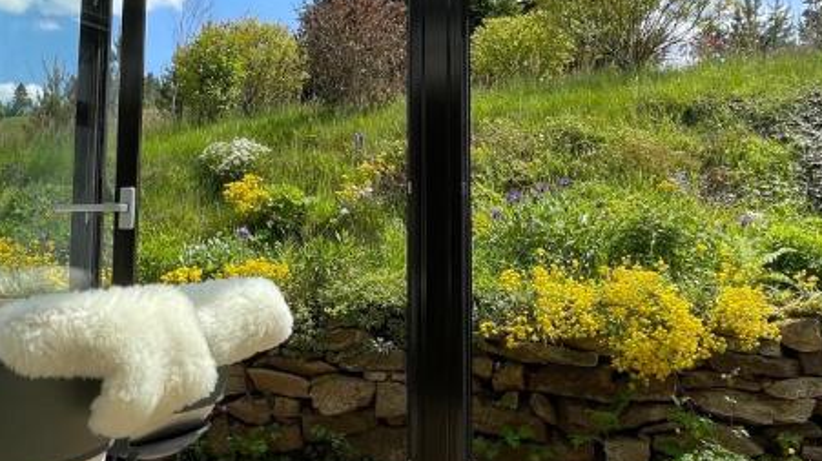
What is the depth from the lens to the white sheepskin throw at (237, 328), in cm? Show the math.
Edge pixels: (211, 279), (246, 360)
Actual size parallel to the image plane ≈ 19.7 cm
Size in the image = √((246 − 211)² + (360 − 279)²) = 88 px
Focal length ≈ 760 px
Distance = focal length × actual size / size in the image = 760 × 19.7 / 88 = 170.1 cm
